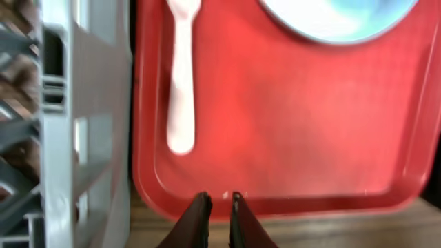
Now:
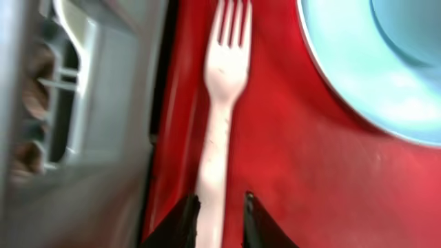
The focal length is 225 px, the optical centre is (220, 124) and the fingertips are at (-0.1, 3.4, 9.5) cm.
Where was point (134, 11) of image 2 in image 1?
out of view
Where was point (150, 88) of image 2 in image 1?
[127, 1]
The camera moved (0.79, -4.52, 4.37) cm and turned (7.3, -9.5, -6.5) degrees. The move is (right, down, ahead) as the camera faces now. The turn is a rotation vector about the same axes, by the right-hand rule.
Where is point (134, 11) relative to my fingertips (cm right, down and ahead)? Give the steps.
Same point in image 1: out of view, so can't triangulate
Estimated depth: about 8.4 cm
Right of the camera = (x - centre x) * depth / focal length = (134 - 220) * 8.4 / 225 = -3.2 cm
Down from the camera = (y - centre y) * depth / focal length = (11 - 124) * 8.4 / 225 = -4.2 cm
From the fingertips = (right, down, depth) - fingertips = (-3.2, -4.2, 8.4) - (-0.1, 3.4, 9.5) = (-3.1, -7.6, -1.1) cm
Would the fingertips close on that exact spot? no
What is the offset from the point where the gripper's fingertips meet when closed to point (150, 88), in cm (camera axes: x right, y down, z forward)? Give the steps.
Same point in image 1: (127, 1)
Lens distortion: small
Corrected for the turn = (127, 1) rotated by (-7.3, 9.5, 6.5) degrees = (183, 34)
Disparity in y = 34 - 88 = -54 px
Pixels from centre = 34 - 124 = -90 px
Depth = (focal length * move down - pixels from centre * move ahead) / disparity = (225 * (-4.52) - (-90) * 4.37) / (-54) = (-1017 - (-393.3)) / (-54) = -623.7 / (-54) = 11.6 cm
Right of the camera = (x - centre x) * depth / focal length = (150 - 220) * 11.6 / 225 = -3.6 cm
Down from the camera = (y - centre y) * depth / focal length = (88 - 124) * 11.6 / 225 = -1.9 cm
From the fingertips = (right, down, depth) - fingertips = (-3.6, -1.9, 11.6) - (-0.1, 3.4, 9.5) = (-3.5, -5.3, 2.1) cm
Would the fingertips close on that exact spot? no
